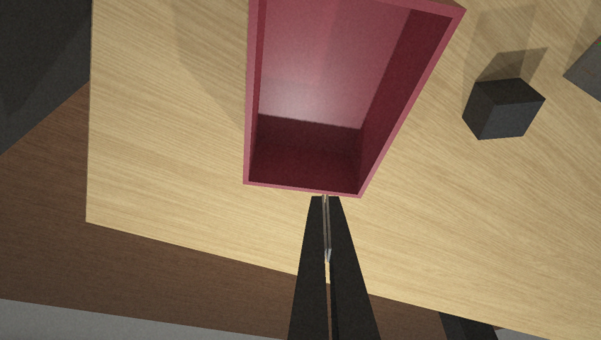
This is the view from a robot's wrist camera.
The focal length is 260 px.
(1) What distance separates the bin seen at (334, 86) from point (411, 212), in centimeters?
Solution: approximately 25cm
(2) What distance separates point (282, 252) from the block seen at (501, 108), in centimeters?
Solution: approximately 41cm
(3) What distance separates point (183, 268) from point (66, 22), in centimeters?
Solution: approximately 235cm
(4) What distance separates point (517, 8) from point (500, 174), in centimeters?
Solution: approximately 21cm
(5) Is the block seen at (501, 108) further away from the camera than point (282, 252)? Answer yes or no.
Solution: no
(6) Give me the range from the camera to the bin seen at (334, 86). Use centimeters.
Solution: approximately 25cm
